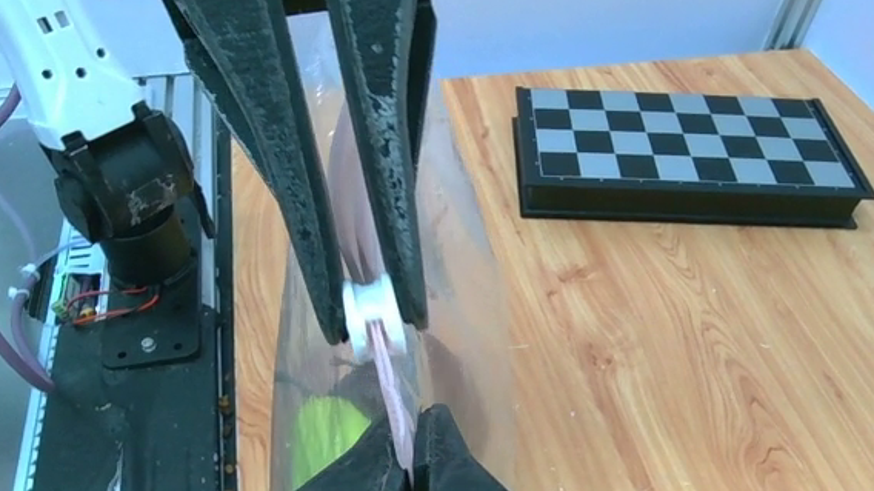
### Camera-to-chessboard @ (631, 156) range? Use centimeters. Answer in a sentence.
Relative to the camera, the chessboard @ (631, 156) sits at a depth of 60.9 cm.

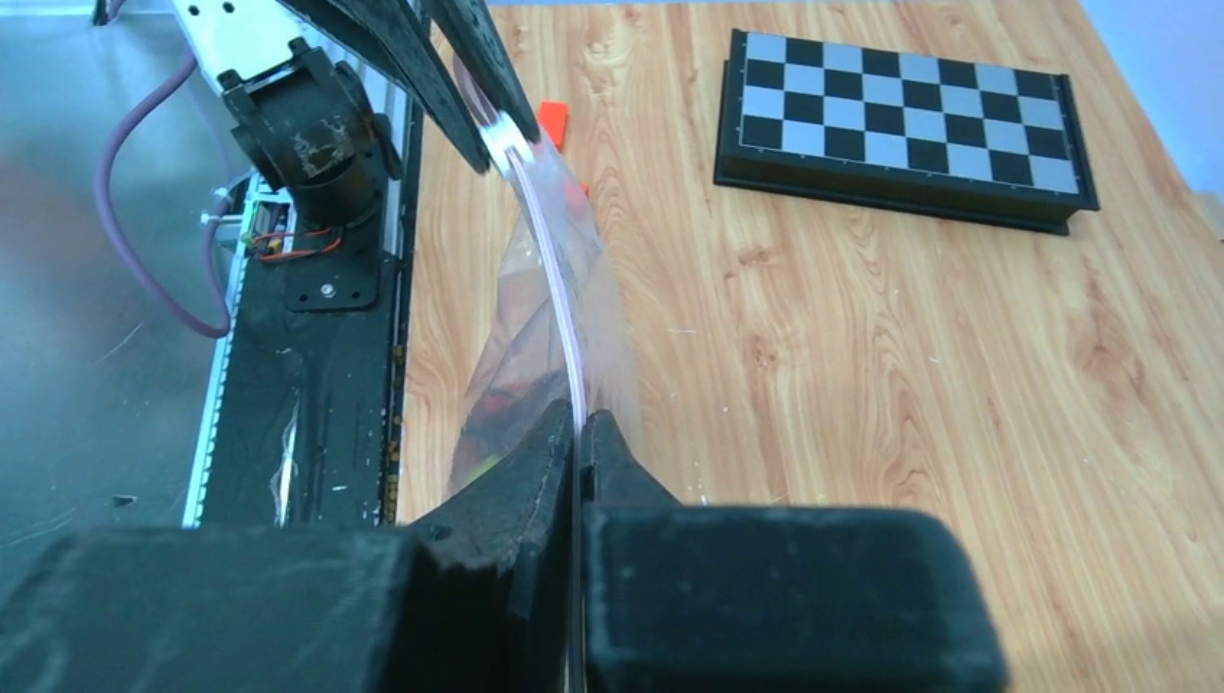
### Camera-to-chessboard @ (915, 133) range? Use centimeters. Answer in a sentence.
Relative to the camera, the chessboard @ (915, 133) sits at a depth of 53.4 cm.

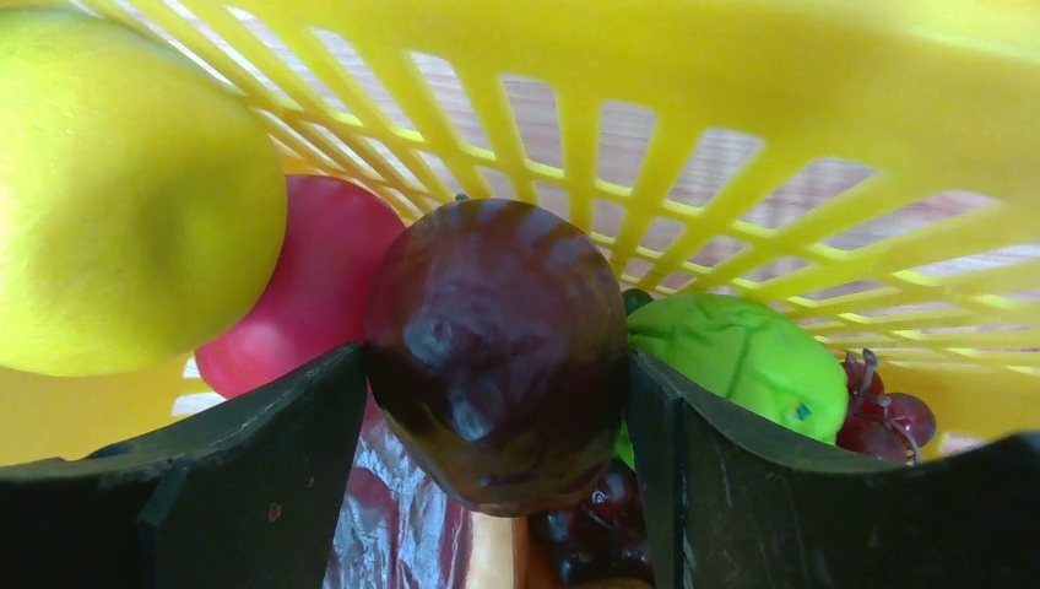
### Camera-to-green fruit @ (738, 349) range? Use centimeters. Answer in a sentence.
Relative to the camera, the green fruit @ (738, 349) sits at a depth of 13.9 cm.

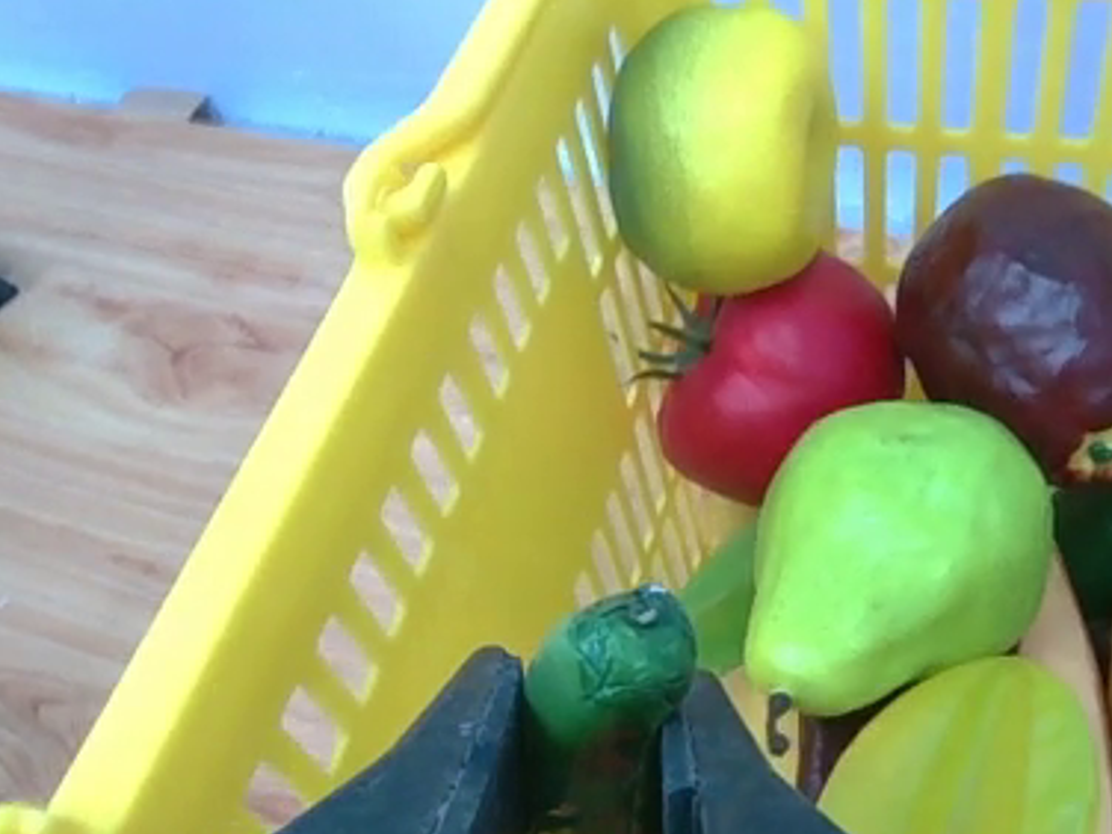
### Camera-to-green pear @ (909, 498) range? Use centimeters. Answer in a sentence.
Relative to the camera, the green pear @ (909, 498) sits at a depth of 29.1 cm.

